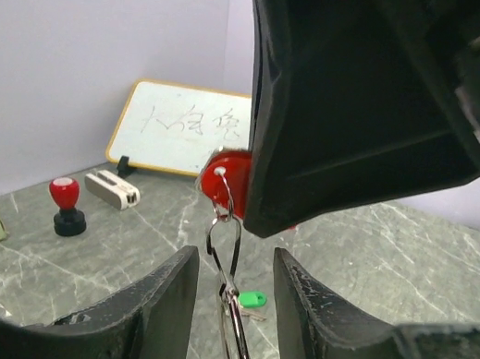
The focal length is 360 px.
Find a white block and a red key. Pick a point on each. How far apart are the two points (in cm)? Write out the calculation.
White block: at (113, 188), depth ≈ 56.5 cm
Red key: at (215, 188), depth ≈ 12.4 cm
Difference in the image plane ≈ 20.4 cm
Depth difference = 56.5 − 12.4 = 44.1 cm
Straight-line distance = √(difference in the image plane² + depth difference²) = √(20.4² + 44.1²) = 48.6 cm
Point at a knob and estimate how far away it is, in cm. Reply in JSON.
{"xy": [66, 204], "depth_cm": 47.5}
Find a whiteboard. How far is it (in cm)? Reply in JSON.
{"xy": [186, 129], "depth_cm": 69.1}
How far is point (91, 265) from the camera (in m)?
0.447
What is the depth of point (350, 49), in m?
0.071
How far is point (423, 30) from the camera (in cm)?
6.1
